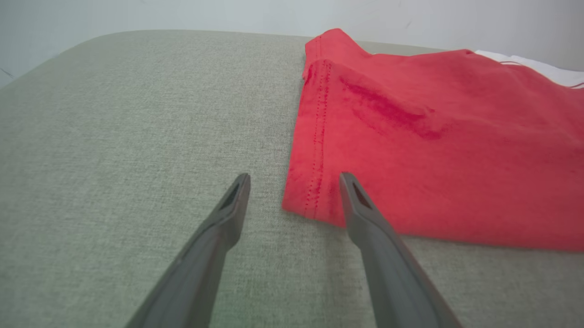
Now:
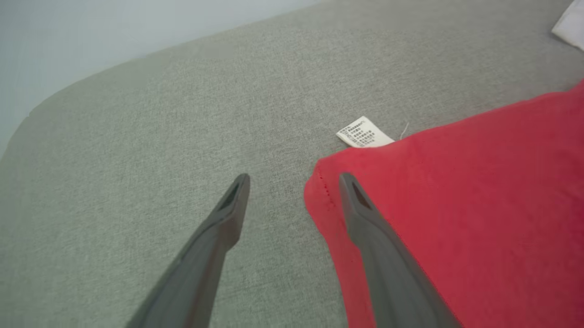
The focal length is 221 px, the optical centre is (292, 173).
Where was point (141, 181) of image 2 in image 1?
[171, 64]
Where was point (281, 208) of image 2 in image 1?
[262, 93]
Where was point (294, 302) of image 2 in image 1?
[244, 135]
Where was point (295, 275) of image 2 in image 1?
[253, 123]
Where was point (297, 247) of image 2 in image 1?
[262, 111]
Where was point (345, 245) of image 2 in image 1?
[297, 115]
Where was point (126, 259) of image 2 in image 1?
[136, 92]
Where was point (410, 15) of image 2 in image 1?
[400, 48]
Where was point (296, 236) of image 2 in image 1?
[265, 106]
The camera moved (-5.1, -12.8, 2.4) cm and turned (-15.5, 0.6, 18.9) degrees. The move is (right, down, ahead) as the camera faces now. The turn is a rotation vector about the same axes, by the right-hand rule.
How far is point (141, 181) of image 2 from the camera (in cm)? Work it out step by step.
In image 1: (171, 64)
Lens distortion: small
Without the rotation = (171, 64) rotated by (15.5, -0.6, -18.9) degrees = (103, 35)
Shift in y = 35 - 181 = -146 px
Pixels from centre = 35 - 173 = -138 px
Depth = (focal length * move down - pixels from centre * move ahead) / shift = (221 * (-12.8) - (-138) * 2.4) / (-146) = (-2828.8 - (-331.2)) / (-146) = -2497.6 / (-146) = 17.1 cm
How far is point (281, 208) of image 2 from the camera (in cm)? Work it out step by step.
In image 1: (262, 93)
Lens distortion: small
Without the rotation = (262, 93) rotated by (15.5, -0.6, -18.9) degrees = (217, 35)
Shift in y = 35 - 208 = -173 px
Pixels from centre = 35 - 173 = -138 px
Depth = (focal length * move down - pixels from centre * move ahead) / shift = (221 * (-12.8) - (-138) * 2.4) / (-173) = (-2828.8 - (-331.2)) / (-173) = -2497.6 / (-173) = 14.4 cm
